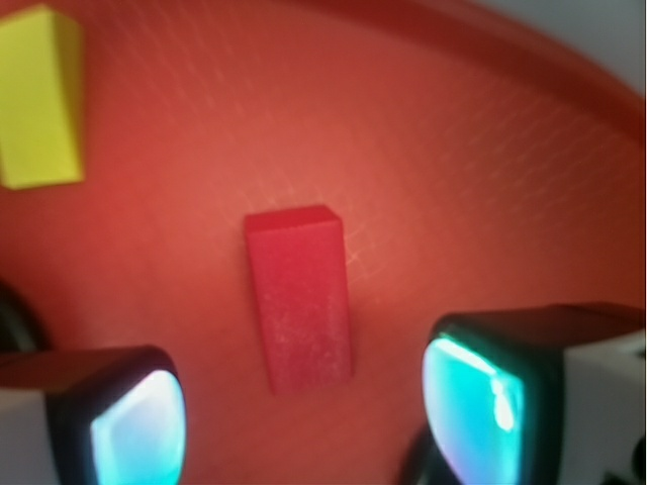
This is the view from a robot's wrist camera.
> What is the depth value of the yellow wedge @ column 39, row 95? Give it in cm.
10.6 centimetres
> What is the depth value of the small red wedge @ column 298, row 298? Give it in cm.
11.0 centimetres
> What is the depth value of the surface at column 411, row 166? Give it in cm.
13.1 centimetres
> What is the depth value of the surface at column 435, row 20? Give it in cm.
13.2 centimetres
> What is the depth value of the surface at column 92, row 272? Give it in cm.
11.5 centimetres
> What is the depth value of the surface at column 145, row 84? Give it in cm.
11.9 centimetres
